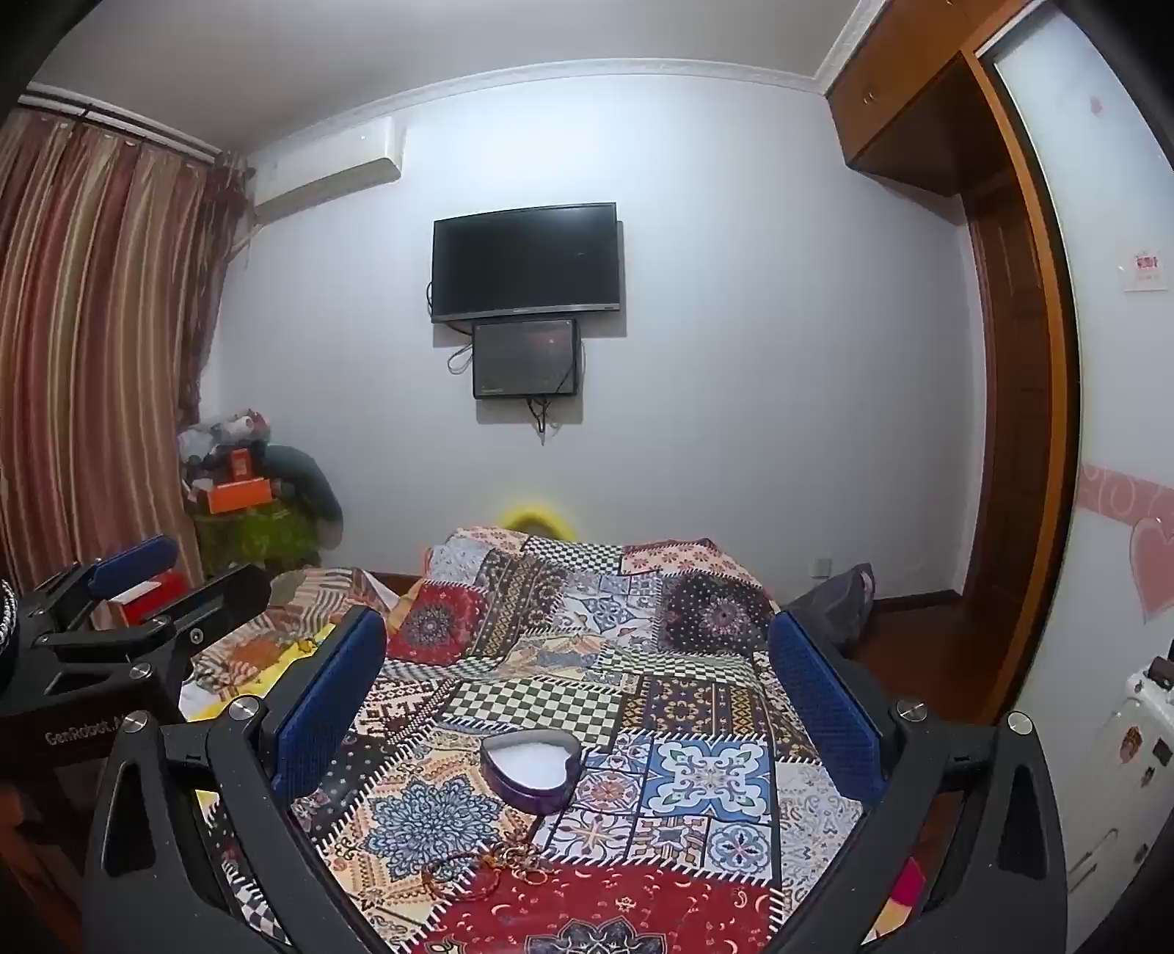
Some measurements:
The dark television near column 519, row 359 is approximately 0.39 meters in width.
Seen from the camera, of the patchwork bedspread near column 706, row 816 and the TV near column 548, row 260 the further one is the TV.
